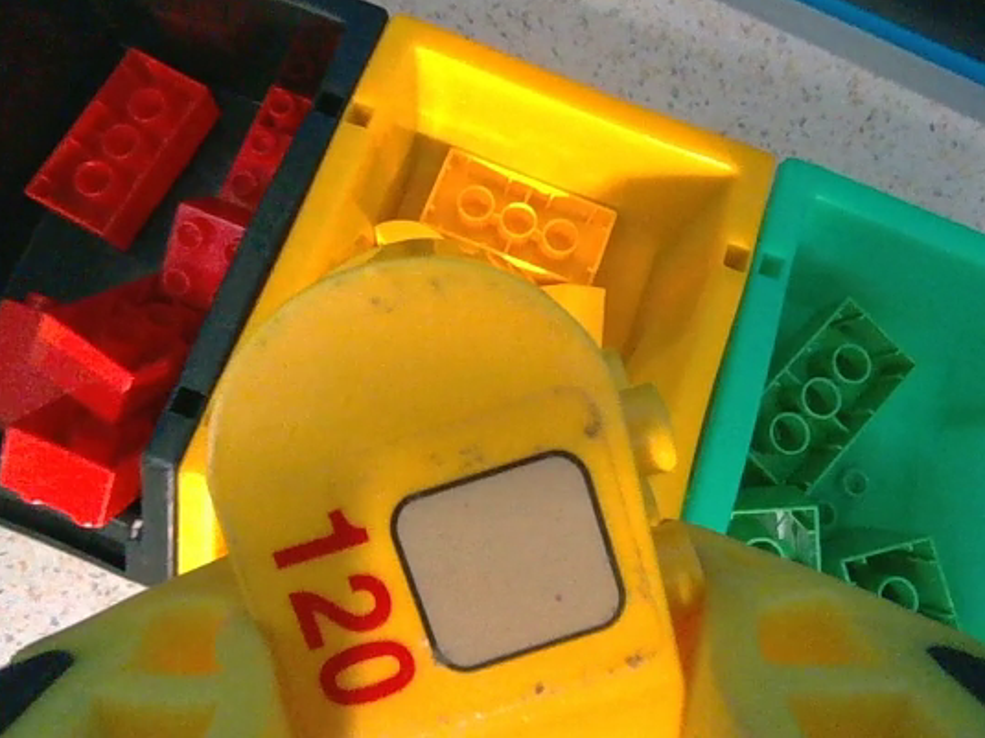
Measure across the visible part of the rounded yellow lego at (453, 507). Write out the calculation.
Actual span ≈ 3.9 cm
Endpoints: (226, 555), (635, 469)
Span in pixels = √((635 − 226)² + (555 − 469)²) = 418 px
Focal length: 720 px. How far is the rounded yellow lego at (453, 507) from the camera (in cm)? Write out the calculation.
Depth = focal length × actual span / span in pixels = 720 × 3.9 / 418 = 6.7 cm
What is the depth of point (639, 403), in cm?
7.7
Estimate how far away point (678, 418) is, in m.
0.19
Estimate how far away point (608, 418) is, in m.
0.07
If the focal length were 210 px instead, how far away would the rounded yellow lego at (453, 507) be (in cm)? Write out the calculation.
Depth = focal length × actual span / span in pixels = 210 × 3.9 / 418 = 2.0 cm
